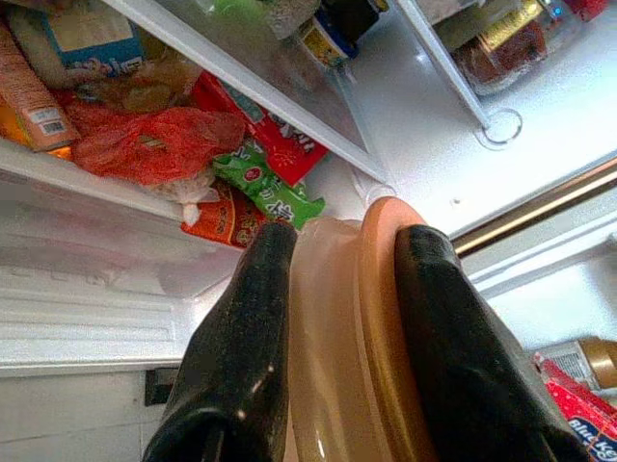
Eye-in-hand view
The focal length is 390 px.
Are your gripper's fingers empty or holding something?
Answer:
They are holding a pale, translucent object with an orange-tan edge.
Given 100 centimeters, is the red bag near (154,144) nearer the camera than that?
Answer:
Yes.
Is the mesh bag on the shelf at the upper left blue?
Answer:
No, it's red.
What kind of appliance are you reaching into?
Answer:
A refrigerator
